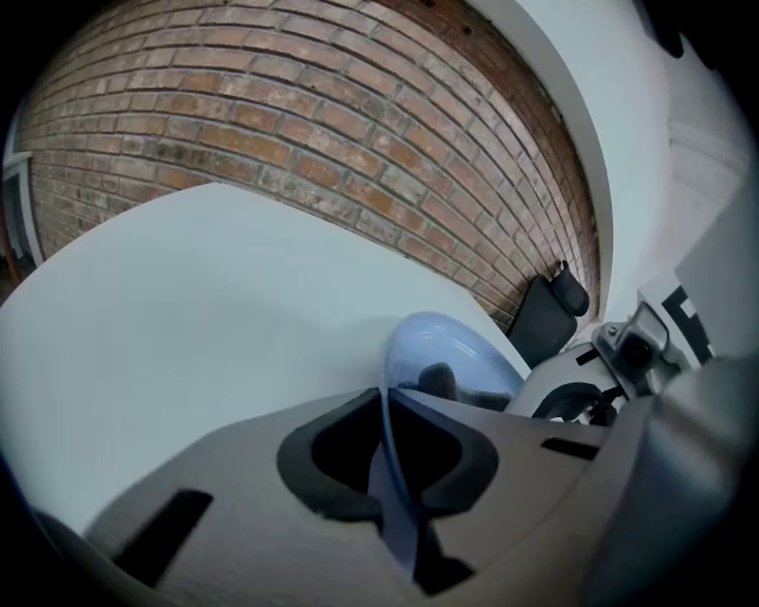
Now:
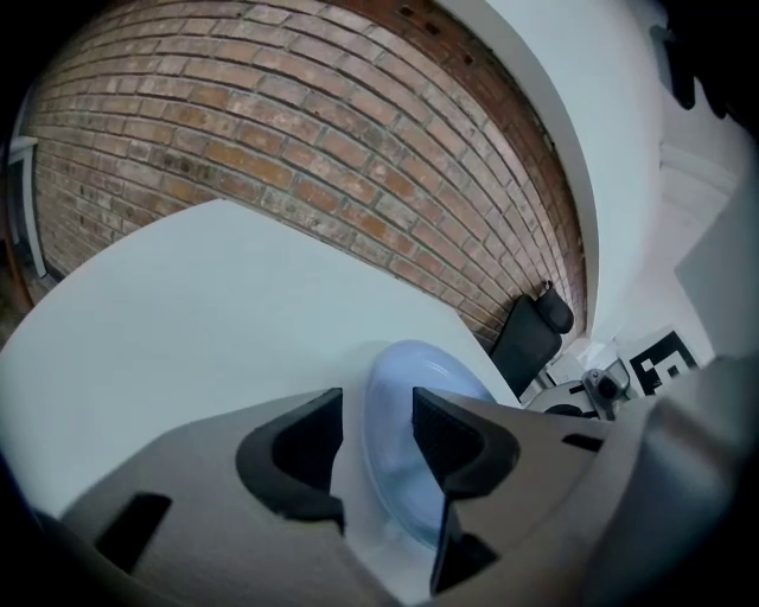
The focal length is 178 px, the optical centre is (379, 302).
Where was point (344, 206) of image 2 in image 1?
[347, 181]
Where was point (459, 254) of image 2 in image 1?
[472, 230]
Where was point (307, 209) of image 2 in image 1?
[308, 185]
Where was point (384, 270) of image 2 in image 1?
[393, 249]
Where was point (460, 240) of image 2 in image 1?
[473, 215]
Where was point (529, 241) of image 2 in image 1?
[543, 217]
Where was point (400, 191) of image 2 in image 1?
[406, 162]
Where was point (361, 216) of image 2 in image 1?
[365, 190]
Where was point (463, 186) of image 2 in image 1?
[472, 157]
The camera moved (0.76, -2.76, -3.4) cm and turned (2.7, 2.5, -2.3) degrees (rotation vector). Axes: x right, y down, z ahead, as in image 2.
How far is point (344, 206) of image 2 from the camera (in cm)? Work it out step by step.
Same point in image 1: (347, 181)
Lens distortion: too large to triangulate
Depth ≈ 39.8 cm
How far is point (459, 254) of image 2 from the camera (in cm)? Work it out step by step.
Same point in image 1: (472, 230)
Lens distortion: too large to triangulate
Depth ≈ 54.3 cm
